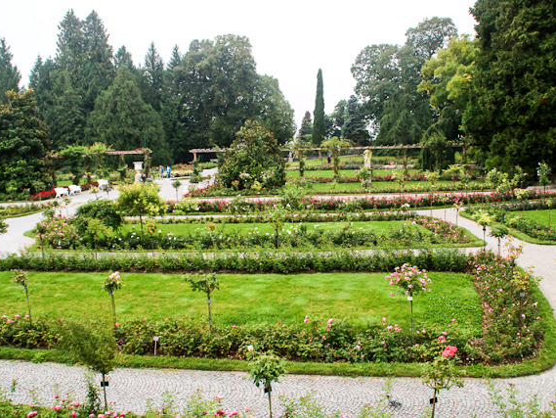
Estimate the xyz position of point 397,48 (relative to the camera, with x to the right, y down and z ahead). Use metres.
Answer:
(11.86, -15.93, 41.56)

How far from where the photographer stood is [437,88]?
29.4 metres

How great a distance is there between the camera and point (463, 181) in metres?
20.7

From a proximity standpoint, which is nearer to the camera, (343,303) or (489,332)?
(489,332)

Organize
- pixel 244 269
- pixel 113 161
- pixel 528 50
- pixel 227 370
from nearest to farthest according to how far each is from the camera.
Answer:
pixel 227 370, pixel 244 269, pixel 528 50, pixel 113 161

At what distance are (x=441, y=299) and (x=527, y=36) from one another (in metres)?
15.6

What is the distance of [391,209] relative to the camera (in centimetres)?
1567

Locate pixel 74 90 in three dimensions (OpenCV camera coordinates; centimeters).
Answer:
(-1821, -1060, 3814)

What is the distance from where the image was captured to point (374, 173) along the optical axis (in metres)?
29.1

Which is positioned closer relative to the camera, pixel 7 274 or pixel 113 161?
pixel 7 274

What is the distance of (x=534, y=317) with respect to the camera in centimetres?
655

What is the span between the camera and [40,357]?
6.39 meters

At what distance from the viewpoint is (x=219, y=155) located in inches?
1079

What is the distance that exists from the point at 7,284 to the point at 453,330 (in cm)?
938

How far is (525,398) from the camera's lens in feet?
15.9

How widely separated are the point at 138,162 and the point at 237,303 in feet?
107

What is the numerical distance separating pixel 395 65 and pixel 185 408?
4276 centimetres

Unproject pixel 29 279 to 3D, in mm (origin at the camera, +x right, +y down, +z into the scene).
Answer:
(-5744, 1630, 9873)

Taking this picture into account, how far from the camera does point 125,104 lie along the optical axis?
120 feet

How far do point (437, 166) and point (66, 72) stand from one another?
107 feet

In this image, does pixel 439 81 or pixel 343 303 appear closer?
pixel 343 303

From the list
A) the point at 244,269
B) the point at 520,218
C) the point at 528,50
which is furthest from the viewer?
the point at 528,50

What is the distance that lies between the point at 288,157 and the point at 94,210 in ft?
108
